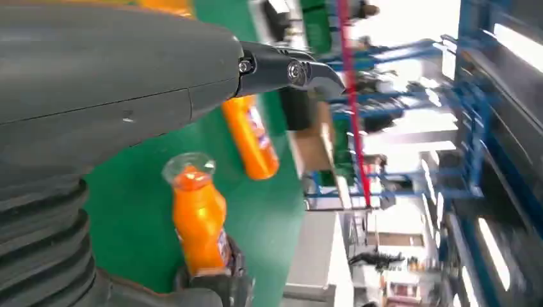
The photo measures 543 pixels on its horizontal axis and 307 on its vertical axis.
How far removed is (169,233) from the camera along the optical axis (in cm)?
41.9

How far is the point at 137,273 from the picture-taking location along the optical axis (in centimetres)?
36.2

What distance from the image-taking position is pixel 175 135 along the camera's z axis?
44.5cm

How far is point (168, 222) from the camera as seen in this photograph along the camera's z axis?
417mm
